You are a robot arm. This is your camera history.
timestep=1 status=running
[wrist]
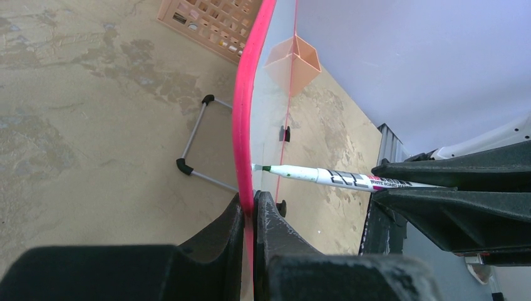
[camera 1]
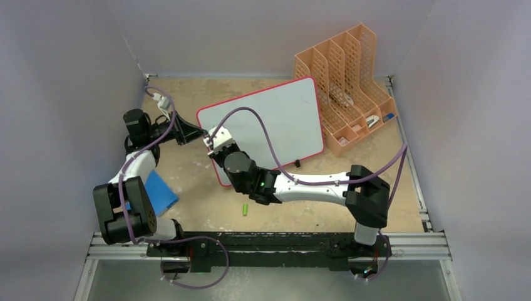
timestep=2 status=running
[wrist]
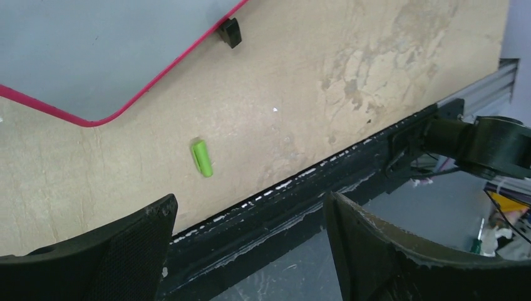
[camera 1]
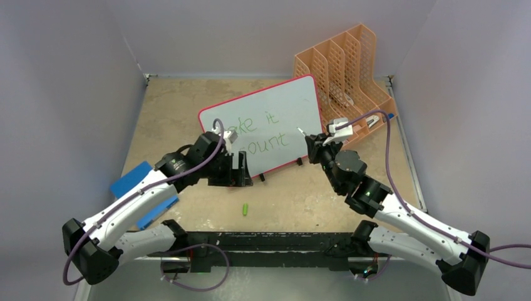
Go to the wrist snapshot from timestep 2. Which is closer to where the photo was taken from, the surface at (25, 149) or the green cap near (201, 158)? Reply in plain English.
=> Between the surface at (25, 149) and the green cap near (201, 158), the one closer to the camera is the surface at (25, 149).
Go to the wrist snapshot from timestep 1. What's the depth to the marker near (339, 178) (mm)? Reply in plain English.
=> The marker near (339, 178) is at a depth of 168 millimeters.
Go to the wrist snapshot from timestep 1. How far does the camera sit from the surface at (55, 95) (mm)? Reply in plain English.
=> Along the camera's viewing axis, the surface at (55, 95) is 299 millimeters out.
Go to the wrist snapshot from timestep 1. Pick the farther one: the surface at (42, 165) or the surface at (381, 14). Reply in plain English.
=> Depth comparison of the surface at (42, 165) and the surface at (381, 14): the farther is the surface at (381, 14).
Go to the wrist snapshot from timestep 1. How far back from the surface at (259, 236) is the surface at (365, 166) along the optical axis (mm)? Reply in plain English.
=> Taking the surface at (259, 236) as the reference, the surface at (365, 166) is farther away by 612 millimeters.
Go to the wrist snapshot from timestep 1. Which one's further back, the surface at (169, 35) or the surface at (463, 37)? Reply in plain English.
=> Between the surface at (169, 35) and the surface at (463, 37), the one lying at greater depth is the surface at (463, 37).
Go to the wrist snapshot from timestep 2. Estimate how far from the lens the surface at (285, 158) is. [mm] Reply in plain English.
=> The range from the camera to the surface at (285, 158) is 356 millimeters.
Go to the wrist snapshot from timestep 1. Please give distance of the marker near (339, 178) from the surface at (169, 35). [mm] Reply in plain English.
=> A straight line from the marker near (339, 178) to the surface at (169, 35) would be 430 millimeters long.
